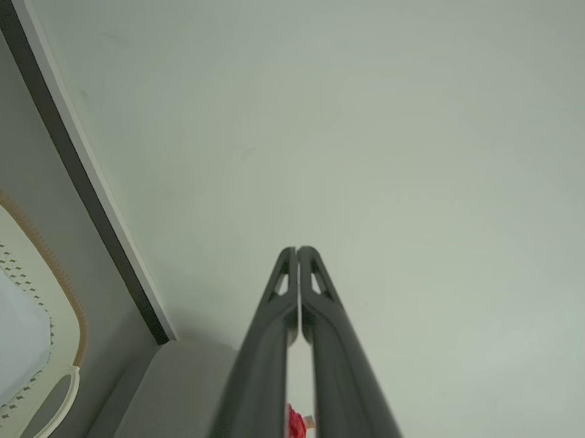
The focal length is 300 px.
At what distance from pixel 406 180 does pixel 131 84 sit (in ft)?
1.719

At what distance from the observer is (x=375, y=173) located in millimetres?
568

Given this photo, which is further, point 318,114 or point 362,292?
point 362,292

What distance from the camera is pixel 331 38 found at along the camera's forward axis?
464 mm

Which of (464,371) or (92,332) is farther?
(464,371)

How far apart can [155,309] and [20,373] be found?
0.397 metres

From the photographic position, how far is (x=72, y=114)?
0.533m

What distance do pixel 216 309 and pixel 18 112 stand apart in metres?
0.580

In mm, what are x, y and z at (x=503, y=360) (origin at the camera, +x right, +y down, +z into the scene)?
(604, 405, 813)

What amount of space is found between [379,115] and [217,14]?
0.989 ft

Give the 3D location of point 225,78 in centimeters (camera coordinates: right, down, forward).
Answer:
(-11.1, -23.4, 50.1)

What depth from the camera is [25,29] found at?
461mm

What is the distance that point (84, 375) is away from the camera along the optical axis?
0.590 metres

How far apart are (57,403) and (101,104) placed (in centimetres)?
55.7

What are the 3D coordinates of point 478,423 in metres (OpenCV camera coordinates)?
(0.660, 0.725, 0.990)

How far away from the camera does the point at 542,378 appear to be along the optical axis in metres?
0.838

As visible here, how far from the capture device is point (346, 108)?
51.5 cm

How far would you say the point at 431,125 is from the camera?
52.0 centimetres

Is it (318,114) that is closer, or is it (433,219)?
(318,114)

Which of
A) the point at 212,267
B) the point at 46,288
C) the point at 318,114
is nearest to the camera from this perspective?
the point at 46,288

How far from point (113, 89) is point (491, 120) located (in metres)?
0.656

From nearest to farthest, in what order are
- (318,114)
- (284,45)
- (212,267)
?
1. (284,45)
2. (318,114)
3. (212,267)

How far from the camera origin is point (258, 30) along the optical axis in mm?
464
